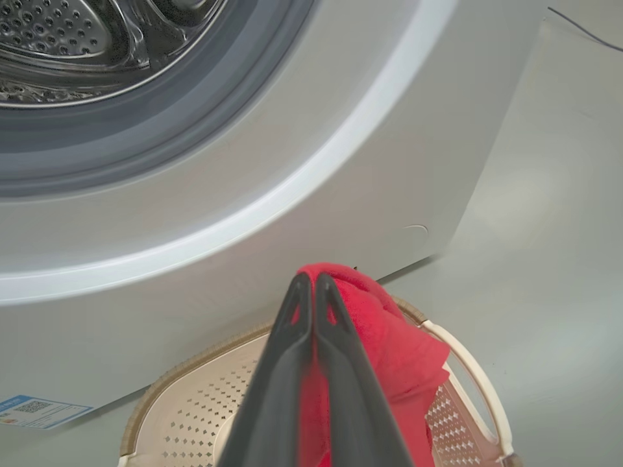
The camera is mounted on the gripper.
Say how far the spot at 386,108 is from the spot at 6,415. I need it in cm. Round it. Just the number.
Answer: 43
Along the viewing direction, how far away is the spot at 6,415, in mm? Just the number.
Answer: 287
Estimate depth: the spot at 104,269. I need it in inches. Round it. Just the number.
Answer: 8
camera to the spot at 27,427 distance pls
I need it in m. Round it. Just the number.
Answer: 0.33
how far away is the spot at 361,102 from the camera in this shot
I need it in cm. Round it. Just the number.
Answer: 18
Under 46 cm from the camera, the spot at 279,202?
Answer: Yes.
